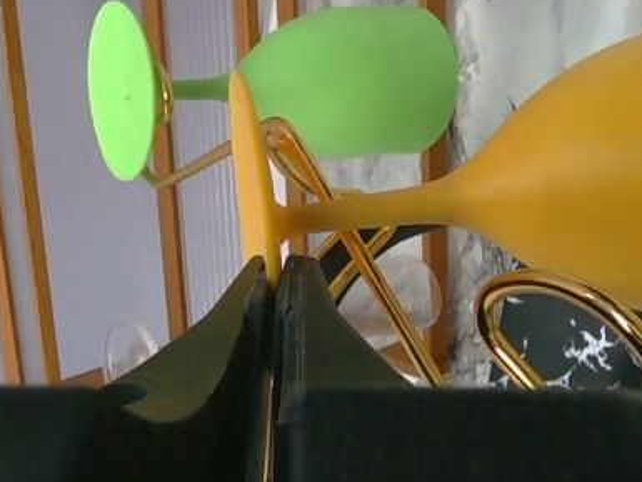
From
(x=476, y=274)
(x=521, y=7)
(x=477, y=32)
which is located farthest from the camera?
(x=476, y=274)

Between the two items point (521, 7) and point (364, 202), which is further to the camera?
point (521, 7)

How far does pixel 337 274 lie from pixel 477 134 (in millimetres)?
290

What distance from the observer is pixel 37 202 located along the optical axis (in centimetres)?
37.5

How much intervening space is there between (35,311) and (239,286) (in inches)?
12.21

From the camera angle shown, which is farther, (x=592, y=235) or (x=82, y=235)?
(x=82, y=235)

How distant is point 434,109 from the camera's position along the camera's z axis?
13.13 inches

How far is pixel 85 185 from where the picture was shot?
0.531 meters

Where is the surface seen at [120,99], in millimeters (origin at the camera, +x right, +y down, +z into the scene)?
(-88, -62, 281)

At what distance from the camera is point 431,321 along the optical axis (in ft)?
1.706

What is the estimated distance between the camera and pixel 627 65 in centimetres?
15.9

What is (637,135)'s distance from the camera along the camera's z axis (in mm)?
151

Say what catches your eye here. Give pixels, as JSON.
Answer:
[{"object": "wine glass rack", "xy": [621, 322]}, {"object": "green glass", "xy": [349, 80]}]

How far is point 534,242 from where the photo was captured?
166 millimetres

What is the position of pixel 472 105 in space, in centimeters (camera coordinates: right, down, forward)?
(11.2, -10.0, 47.8)

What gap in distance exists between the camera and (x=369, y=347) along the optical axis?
92 millimetres

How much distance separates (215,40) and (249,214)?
1.378ft

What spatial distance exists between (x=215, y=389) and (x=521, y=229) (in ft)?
0.368
